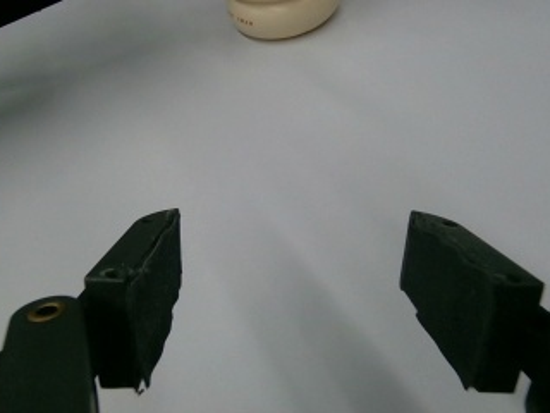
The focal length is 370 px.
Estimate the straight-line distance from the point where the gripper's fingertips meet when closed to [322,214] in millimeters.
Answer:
105

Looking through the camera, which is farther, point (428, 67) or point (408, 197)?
point (428, 67)

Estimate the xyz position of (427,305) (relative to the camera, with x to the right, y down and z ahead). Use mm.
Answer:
(37, 24, 93)

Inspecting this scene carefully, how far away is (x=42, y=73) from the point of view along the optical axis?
1.211 feet

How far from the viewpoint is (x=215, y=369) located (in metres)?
0.17

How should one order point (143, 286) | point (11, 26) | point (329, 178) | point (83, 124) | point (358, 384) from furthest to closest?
point (11, 26), point (83, 124), point (329, 178), point (358, 384), point (143, 286)

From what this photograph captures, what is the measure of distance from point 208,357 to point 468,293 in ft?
0.44

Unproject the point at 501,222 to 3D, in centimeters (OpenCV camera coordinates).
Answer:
(11.4, 0.8, 19.4)

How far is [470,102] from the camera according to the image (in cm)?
24.5

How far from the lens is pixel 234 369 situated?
173mm

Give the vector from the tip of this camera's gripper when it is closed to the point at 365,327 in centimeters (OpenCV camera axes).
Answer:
(3.9, 5.0, 6.2)

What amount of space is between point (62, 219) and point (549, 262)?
281 mm

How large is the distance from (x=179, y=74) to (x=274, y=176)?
0.501 ft

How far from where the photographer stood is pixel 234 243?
0.21m

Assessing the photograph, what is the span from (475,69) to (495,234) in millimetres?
132

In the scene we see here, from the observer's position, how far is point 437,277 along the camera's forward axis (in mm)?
88

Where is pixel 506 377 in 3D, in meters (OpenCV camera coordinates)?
(0.044, 0.033, 0.074)

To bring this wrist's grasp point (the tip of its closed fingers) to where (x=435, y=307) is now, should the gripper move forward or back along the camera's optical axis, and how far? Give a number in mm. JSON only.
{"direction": "back", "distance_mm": 24}

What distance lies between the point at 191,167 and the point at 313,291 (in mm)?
122

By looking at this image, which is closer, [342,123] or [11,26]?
[342,123]

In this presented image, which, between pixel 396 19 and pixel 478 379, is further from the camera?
pixel 396 19

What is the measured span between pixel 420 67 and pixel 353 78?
0.154ft

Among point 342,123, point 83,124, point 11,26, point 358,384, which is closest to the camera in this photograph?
point 358,384

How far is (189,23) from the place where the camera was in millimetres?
373

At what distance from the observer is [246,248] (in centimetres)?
20.9

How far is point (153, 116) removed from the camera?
0.964 ft

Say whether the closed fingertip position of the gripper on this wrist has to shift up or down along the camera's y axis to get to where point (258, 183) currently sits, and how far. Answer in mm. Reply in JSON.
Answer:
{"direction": "up", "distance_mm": 21}
